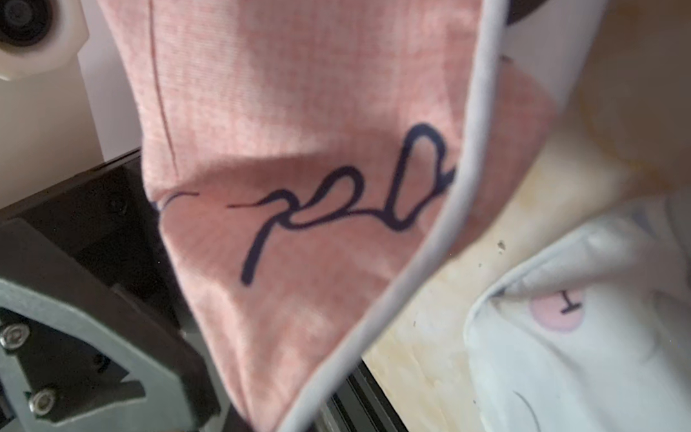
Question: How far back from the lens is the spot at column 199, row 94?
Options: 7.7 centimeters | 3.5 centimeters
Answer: 7.7 centimeters

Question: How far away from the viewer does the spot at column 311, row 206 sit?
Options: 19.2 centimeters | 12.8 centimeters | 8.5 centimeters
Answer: 8.5 centimeters

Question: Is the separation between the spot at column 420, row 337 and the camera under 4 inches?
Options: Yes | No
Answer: No

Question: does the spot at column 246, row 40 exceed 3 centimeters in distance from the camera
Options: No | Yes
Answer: Yes

